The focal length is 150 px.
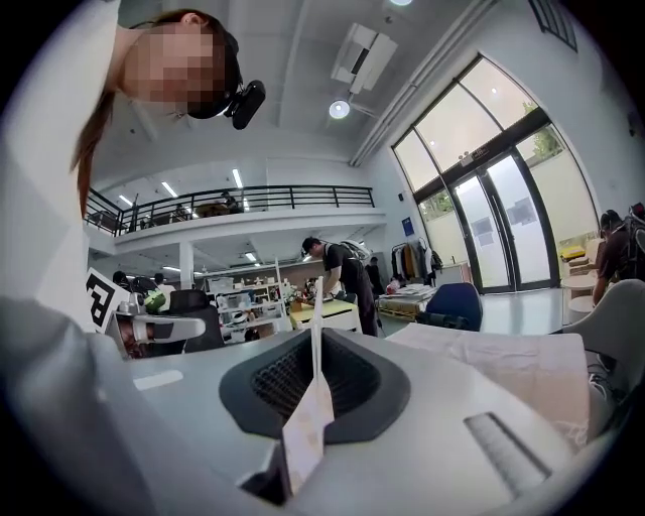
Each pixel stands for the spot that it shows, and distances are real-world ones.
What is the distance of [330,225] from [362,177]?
253.2 cm

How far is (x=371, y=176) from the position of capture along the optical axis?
4.698 metres

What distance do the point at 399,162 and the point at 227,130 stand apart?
551.4 cm

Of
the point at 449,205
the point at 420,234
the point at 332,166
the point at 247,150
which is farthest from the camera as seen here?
the point at 332,166

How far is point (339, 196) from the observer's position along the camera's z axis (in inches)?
174.12

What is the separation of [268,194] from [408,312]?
4237 mm

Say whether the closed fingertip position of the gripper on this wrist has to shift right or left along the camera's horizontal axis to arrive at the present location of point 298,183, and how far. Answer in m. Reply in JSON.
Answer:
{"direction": "left", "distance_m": 0.676}

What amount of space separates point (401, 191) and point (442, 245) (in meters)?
1.761

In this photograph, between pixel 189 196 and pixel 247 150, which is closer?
pixel 189 196

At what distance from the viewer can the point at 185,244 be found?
2.764 metres

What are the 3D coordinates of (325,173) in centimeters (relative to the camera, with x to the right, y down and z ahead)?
(9.1, -261.5, 453.6)

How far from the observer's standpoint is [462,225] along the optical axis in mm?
2541

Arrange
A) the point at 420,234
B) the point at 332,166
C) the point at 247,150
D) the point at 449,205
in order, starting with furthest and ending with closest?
1. the point at 332,166
2. the point at 247,150
3. the point at 420,234
4. the point at 449,205

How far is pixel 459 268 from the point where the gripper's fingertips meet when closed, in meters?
3.530

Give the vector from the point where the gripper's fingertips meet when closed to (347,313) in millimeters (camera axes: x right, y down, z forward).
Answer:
(155, 295, 758)

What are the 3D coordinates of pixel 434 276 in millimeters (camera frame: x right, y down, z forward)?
(2473, 467, 2885)

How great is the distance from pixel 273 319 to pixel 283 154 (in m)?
4.737

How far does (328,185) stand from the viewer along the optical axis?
424.9 centimetres

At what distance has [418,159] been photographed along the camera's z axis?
10.581 ft

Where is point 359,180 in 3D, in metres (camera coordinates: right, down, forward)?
(1.269, -2.552, 4.830)

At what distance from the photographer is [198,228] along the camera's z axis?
2884 millimetres

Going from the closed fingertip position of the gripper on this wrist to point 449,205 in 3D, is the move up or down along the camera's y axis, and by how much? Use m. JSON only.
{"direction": "up", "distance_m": 1.191}

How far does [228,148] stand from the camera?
3703 millimetres

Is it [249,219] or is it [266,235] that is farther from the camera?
[266,235]

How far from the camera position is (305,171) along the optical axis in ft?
14.347

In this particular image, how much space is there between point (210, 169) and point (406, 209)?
20.696 feet

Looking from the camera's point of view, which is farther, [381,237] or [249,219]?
[381,237]
